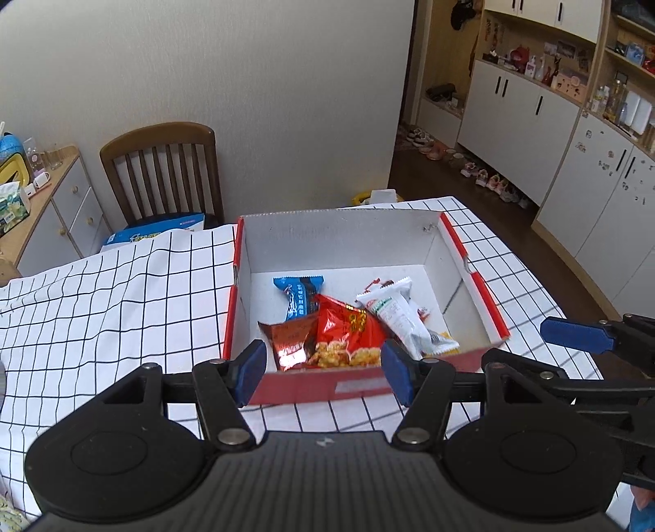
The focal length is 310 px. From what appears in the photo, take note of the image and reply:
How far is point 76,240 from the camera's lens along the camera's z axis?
2.362ft

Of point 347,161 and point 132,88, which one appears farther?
point 347,161

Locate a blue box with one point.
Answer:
(156, 231)

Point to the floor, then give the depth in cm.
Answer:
(470,192), 207.3 cm

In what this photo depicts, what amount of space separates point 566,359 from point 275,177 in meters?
1.14

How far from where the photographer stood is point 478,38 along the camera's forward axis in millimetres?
1609

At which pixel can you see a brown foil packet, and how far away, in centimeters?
(287, 338), 31.6 centimeters

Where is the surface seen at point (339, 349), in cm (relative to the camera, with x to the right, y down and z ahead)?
(1.6, 7.7, 30.0)

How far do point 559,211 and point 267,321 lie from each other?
2036mm

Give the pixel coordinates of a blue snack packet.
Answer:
(297, 297)

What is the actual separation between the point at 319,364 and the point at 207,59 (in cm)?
98.0

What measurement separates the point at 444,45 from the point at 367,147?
2.07 metres

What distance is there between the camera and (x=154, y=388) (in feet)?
0.25

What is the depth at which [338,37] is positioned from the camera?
33.09 inches

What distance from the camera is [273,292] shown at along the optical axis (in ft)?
1.39

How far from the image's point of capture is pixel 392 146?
1268 mm

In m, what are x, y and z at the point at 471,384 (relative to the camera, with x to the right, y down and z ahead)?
(0.048, 0.036, 0.086)

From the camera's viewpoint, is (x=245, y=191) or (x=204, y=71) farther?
(x=245, y=191)

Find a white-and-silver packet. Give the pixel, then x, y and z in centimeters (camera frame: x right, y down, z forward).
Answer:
(399, 317), at (7.9, 4.7, 30.9)

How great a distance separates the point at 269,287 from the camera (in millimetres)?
428

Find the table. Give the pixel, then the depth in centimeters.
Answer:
[102, 307], 38.4 centimeters

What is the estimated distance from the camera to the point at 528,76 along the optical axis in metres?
1.55
